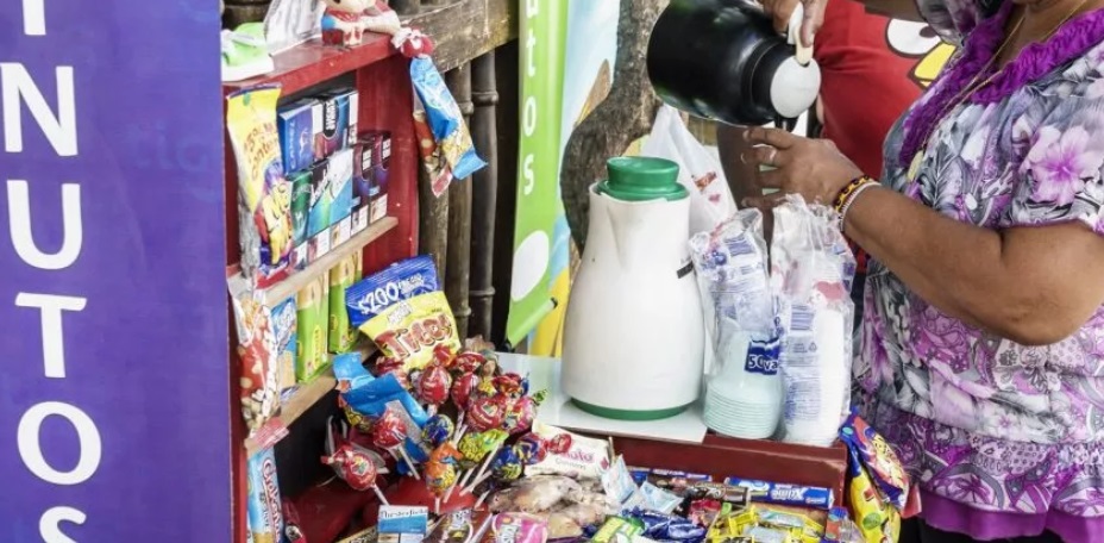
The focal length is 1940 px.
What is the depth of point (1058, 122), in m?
2.020
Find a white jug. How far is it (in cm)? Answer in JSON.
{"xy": [635, 298], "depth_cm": 217.8}
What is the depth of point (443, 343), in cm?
216.0
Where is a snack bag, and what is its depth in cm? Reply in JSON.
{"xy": [259, 183], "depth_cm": 174.5}
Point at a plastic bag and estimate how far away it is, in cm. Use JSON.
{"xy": [814, 319], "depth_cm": 217.0}
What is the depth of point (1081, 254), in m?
1.999
